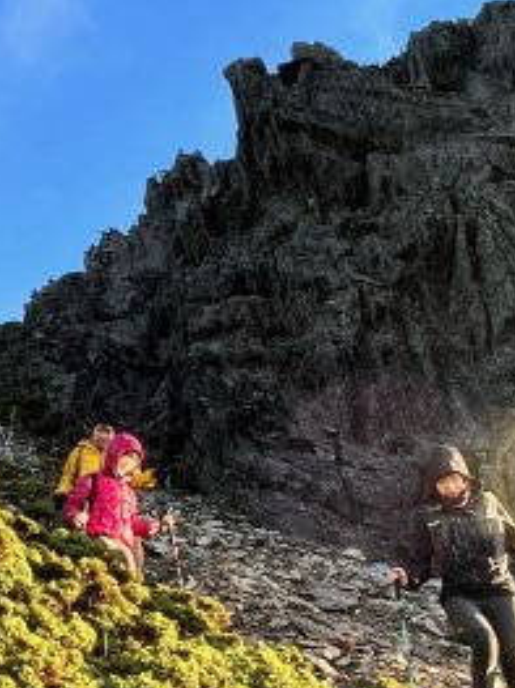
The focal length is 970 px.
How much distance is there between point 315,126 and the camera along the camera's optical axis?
121ft

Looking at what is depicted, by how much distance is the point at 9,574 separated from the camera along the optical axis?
29.9 ft

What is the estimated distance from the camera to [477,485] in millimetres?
11383

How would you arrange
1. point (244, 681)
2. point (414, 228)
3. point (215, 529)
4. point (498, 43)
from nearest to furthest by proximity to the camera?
point (244, 681) < point (215, 529) < point (414, 228) < point (498, 43)

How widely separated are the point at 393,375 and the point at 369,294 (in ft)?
8.58

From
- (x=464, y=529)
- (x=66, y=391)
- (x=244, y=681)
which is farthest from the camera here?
(x=66, y=391)

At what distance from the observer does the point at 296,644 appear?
522 inches

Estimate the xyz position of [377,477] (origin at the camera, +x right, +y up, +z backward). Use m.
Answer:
(3.09, -3.47, -25.01)

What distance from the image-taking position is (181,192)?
42295mm

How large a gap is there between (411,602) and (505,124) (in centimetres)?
2278

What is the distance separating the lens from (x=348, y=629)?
1520 centimetres

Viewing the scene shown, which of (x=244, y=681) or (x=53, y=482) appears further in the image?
(x=53, y=482)

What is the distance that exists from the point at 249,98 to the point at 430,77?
20.6m

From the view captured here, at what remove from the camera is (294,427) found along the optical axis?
26.8 m

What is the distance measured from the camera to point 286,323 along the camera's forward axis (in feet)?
96.1

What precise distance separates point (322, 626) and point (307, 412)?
12407mm

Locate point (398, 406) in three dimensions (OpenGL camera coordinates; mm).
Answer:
(3742, -1725, -26155)

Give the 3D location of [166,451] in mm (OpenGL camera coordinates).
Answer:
(-2925, -3435, -30637)

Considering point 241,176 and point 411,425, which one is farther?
point 241,176

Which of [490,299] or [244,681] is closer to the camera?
[244,681]

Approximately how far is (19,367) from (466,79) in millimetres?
30283

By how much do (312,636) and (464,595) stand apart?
4.06 m

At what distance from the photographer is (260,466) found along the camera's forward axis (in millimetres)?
26624
